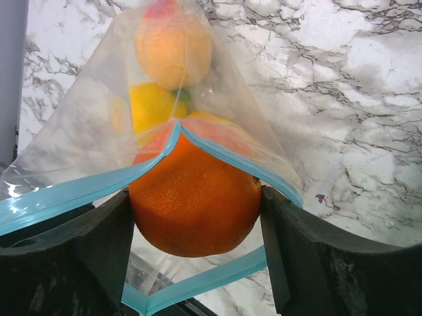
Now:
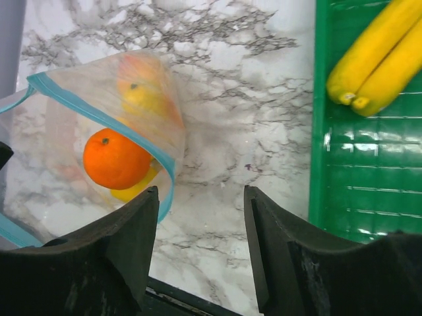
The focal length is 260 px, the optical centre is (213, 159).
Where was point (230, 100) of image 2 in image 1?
[317, 98]
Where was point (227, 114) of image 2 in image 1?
[307, 118]
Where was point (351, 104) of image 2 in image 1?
out of view
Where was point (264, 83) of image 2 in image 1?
[381, 86]
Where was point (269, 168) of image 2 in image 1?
[351, 208]
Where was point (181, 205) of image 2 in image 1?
hidden
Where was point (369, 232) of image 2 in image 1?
out of view
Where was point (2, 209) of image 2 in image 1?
[15, 158]
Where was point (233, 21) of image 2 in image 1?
out of view
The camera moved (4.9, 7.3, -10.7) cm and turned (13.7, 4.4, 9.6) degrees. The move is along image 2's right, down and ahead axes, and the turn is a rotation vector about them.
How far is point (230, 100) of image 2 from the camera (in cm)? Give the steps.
Match in image 1: (317, 98)
Lens distortion: small
With the camera's turn undone = (317, 98) rotated by (-13.7, -4.4, -9.6) degrees = (286, 148)
Disparity in x = 286 - 230 = 56 px
Pixels from centre = 286 - 213 = 73 px
Depth = (focal length * move right - pixels from centre * move ahead) / disparity = (260 * 4.9 - 73 * (-10.7)) / 56 = (1274 - (-781.1)) / 56 = 2055.1 / 56 = 36.7 cm
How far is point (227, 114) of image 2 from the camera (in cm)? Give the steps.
Match in image 1: (307, 118)
Lens distortion: small
With the camera's turn undone = (307, 118) rotated by (-13.7, -4.4, -9.6) degrees = (281, 168)
Disparity in x = 281 - 227 = 54 px
Pixels from centre = 281 - 213 = 68 px
Depth = (focal length * move right - pixels from centre * move ahead) / disparity = (260 * 4.9 - 68 * (-10.7)) / 54 = (1274 - (-727.6)) / 54 = 2001.6 / 54 = 37.1 cm
